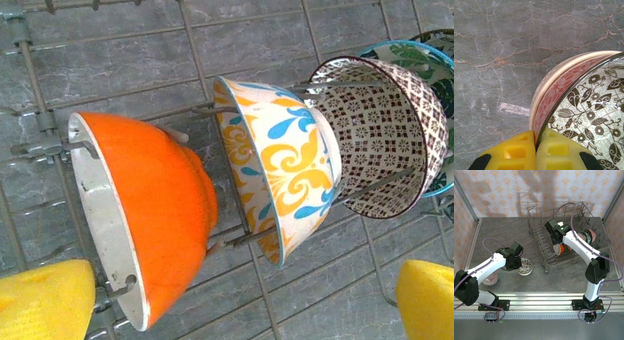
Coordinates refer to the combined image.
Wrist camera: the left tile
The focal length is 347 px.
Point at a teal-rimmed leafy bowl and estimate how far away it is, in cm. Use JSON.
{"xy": [452, 110], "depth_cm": 23.8}
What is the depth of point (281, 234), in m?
0.168
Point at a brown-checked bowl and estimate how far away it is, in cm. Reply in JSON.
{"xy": [388, 131], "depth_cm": 27.7}
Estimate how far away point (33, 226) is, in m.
0.237
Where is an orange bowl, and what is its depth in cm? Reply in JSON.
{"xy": [157, 203], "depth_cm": 14.8}
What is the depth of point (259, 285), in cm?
29.0
